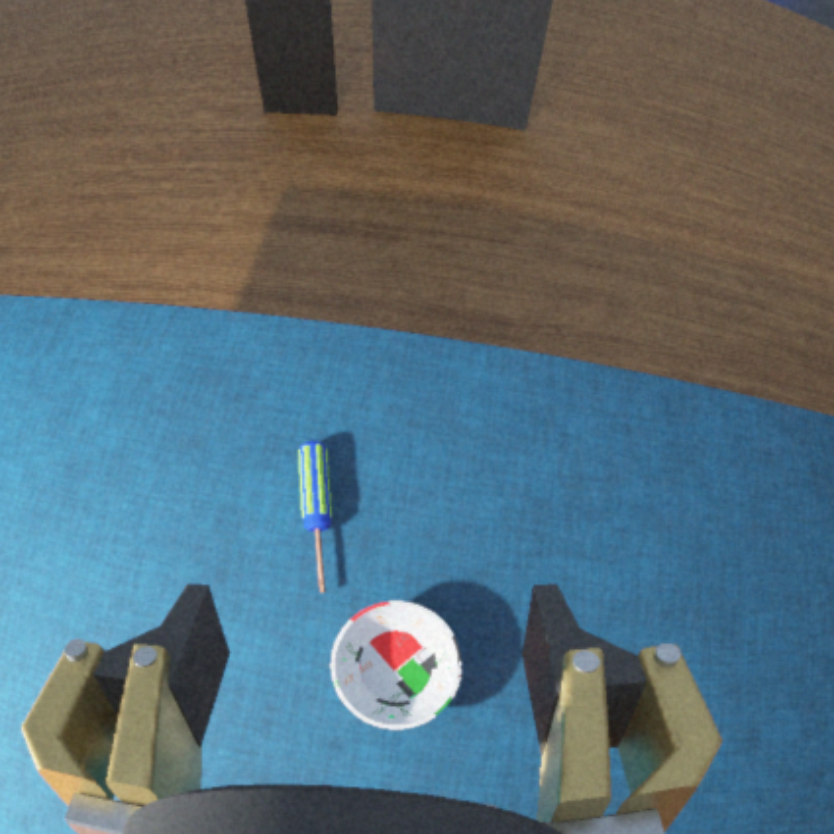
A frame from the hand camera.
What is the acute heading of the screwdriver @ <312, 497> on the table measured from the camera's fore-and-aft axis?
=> 11 deg
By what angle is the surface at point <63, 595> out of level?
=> 0 deg
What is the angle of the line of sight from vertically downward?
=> 26 deg
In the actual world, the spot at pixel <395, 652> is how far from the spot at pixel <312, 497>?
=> 13.0 centimetres
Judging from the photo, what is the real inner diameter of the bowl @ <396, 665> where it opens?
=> 8.3 centimetres
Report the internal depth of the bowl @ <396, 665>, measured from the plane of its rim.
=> 2.9 centimetres
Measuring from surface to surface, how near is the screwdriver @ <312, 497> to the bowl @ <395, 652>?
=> 3.6 centimetres
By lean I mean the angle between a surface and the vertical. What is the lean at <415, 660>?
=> 90 deg
